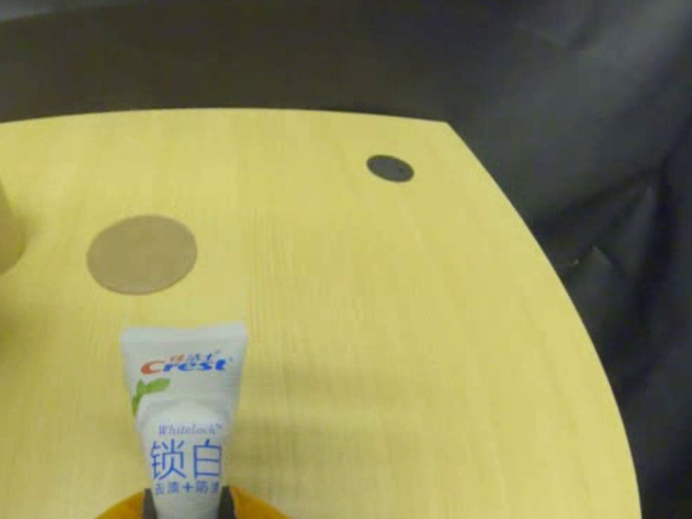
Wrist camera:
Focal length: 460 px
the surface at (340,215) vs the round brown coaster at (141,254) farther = the surface at (340,215)
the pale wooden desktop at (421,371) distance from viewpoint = 320 millimetres
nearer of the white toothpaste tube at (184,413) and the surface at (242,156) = the white toothpaste tube at (184,413)
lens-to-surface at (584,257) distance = 859 millimetres
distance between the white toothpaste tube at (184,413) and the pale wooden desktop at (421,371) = 219 millimetres
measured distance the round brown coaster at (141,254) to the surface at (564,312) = 395 millimetres
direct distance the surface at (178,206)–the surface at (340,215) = 152 millimetres
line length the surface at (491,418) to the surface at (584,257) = 698 millimetres
